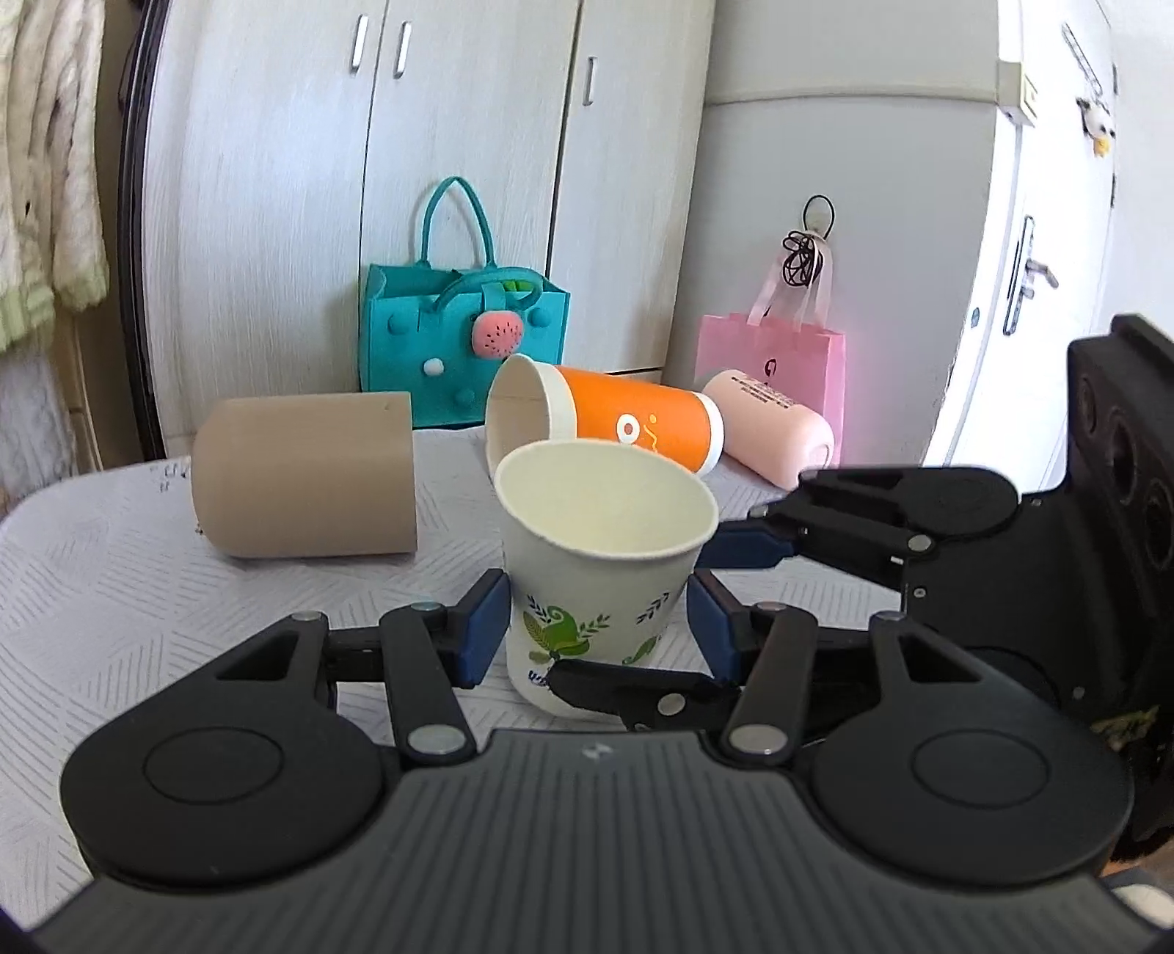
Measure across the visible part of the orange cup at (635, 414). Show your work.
True span ≈ 14.9 cm
Edge pixels: (486, 413), (720, 415)
Apparent span = √((720 − 486)² + (415 − 413)²) = 234 px
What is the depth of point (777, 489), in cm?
37.6
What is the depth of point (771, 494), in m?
0.370
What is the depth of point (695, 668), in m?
0.211
